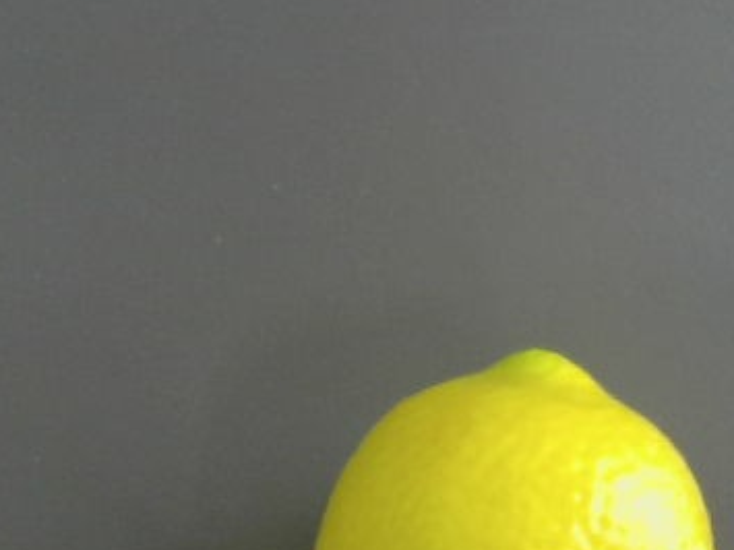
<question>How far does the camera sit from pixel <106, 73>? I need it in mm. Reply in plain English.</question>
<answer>The image puts pixel <106, 73> at a depth of 215 mm.</answer>
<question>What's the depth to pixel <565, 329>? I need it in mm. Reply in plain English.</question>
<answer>The depth of pixel <565, 329> is 193 mm.</answer>
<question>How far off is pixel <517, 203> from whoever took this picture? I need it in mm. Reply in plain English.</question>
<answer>The distance between the lens and pixel <517, 203> is 200 mm.</answer>
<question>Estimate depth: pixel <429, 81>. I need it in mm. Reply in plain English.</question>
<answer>The distance between the lens and pixel <429, 81> is 207 mm.</answer>
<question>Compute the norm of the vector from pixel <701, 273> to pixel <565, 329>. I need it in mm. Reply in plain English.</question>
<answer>The straight-line distance between pixel <701, 273> and pixel <565, 329> is 31 mm.</answer>
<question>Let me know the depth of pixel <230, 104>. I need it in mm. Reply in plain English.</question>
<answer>Judging by eye, pixel <230, 104> is 210 mm from the camera.</answer>
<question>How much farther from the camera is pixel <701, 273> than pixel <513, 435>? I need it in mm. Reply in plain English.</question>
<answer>The depth of pixel <701, 273> exceeds that of pixel <513, 435> by 57 mm.</answer>
